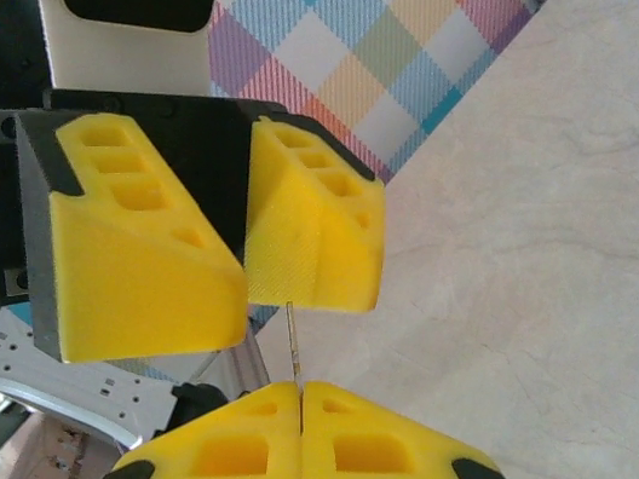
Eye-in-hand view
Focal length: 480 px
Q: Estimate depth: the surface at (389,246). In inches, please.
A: Close to 25.1 in.
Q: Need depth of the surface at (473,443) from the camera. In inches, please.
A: The camera is 15.3 in from the surface at (473,443).
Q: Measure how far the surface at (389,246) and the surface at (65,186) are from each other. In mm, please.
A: Estimated: 571 mm.
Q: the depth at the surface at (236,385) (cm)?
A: It's about 70.6 cm away.
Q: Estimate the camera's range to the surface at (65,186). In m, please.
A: That's 0.083 m.
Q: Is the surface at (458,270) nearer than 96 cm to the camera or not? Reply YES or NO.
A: YES
